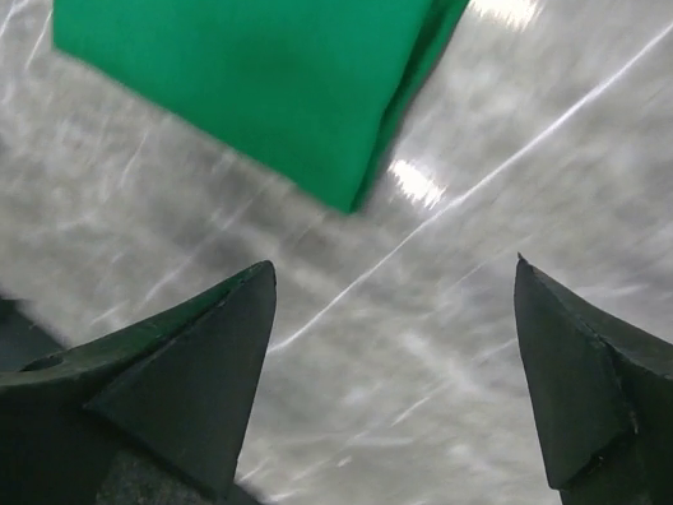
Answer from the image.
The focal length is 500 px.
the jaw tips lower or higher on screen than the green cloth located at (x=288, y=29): lower
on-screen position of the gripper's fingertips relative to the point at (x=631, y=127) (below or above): below
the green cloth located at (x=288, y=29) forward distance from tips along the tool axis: 139 mm
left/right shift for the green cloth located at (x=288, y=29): 54 mm to the left
